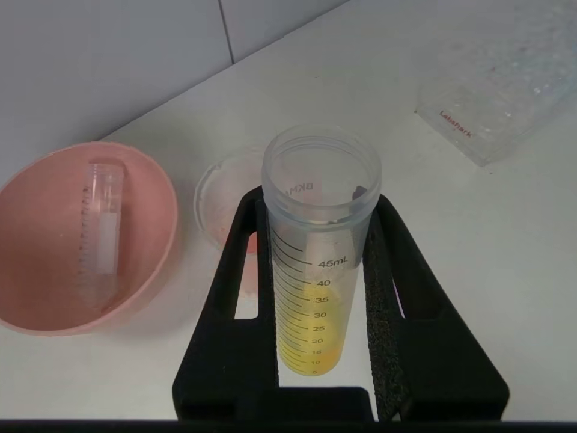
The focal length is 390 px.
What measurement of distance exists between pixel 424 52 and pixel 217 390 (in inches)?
17.67

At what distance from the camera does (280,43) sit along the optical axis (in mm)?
442

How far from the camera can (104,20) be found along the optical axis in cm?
31.3

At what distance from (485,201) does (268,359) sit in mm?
333

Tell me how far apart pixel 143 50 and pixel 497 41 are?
371 millimetres

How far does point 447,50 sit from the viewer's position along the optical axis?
423 mm

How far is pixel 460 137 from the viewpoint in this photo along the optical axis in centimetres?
37.6

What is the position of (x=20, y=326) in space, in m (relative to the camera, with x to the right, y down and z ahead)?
(-0.172, 0.071, 0.244)

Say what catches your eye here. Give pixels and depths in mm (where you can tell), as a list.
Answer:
- empty clear tube [100,231]
- bowl [20,301]: 276 mm
- beaker [227,195]

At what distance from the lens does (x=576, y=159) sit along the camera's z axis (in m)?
0.362

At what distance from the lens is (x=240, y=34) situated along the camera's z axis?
0.413m

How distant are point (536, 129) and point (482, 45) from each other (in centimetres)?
11.5

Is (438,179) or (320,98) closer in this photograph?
(438,179)

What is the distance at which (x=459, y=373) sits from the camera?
0.067 meters

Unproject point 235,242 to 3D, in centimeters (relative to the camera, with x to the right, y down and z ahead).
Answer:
(-1.4, 0.7, 10.5)

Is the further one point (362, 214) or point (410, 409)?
point (362, 214)

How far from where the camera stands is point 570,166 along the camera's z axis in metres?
0.360

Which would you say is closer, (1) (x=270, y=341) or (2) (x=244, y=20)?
(1) (x=270, y=341)
